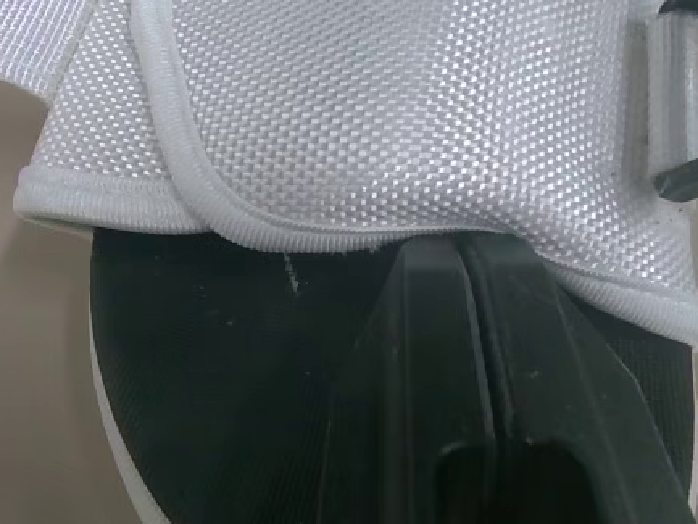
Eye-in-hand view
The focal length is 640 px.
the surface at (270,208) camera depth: 3.7 in.
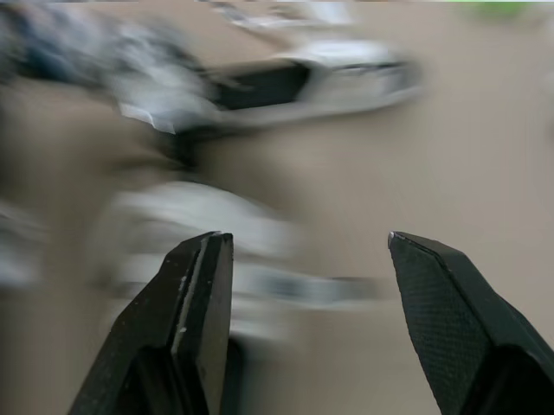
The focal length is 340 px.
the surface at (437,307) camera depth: 2.9 in.
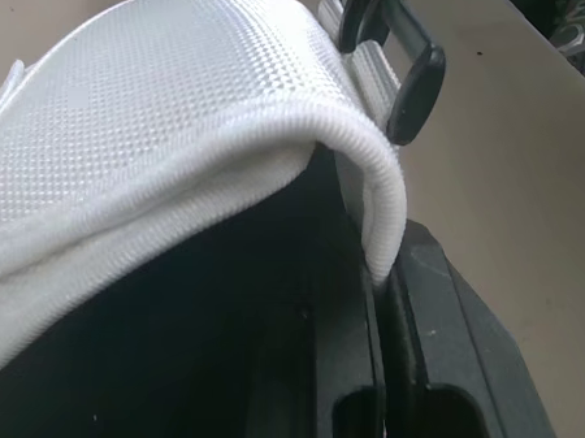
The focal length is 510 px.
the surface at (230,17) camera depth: 3.2 in.
